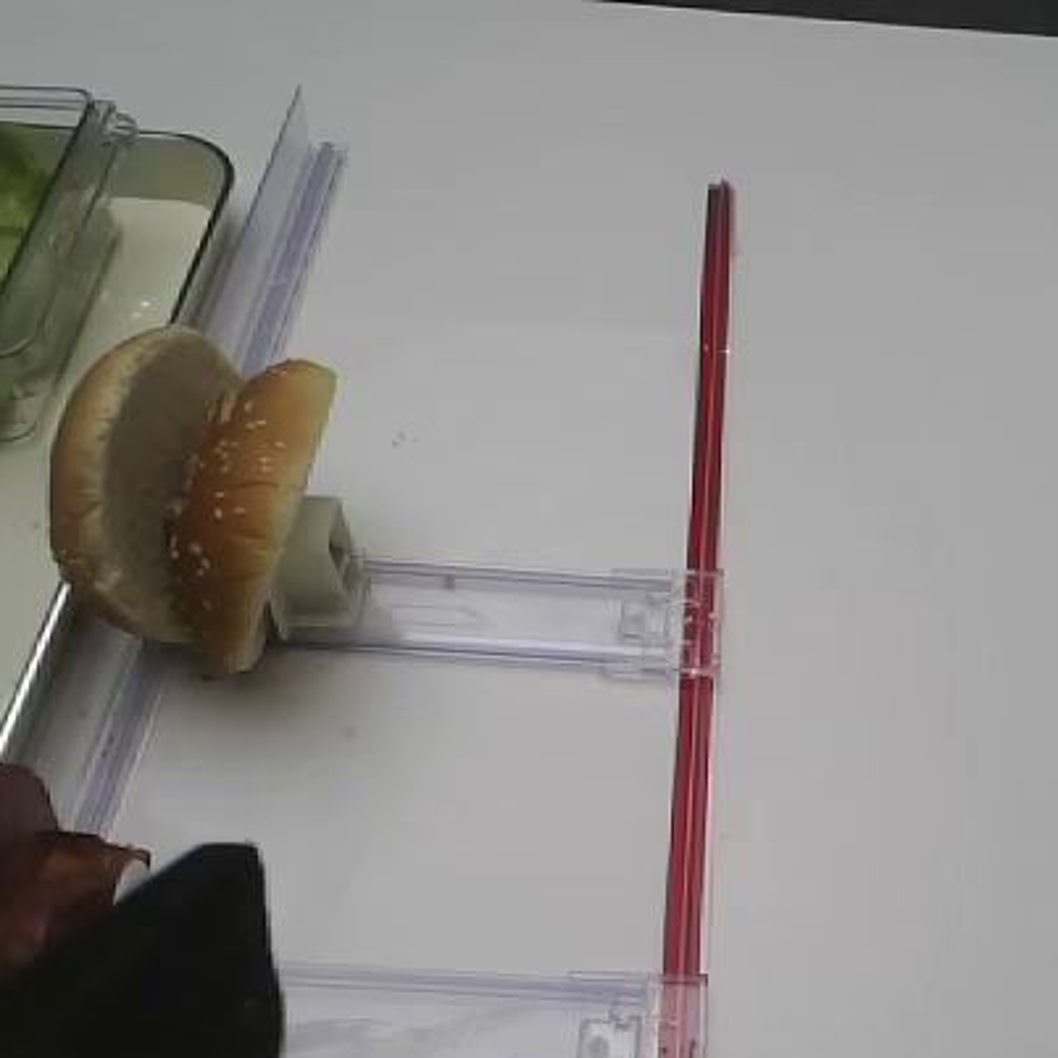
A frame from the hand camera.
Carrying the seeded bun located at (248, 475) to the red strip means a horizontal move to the right in the frame.
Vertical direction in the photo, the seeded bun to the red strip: down.
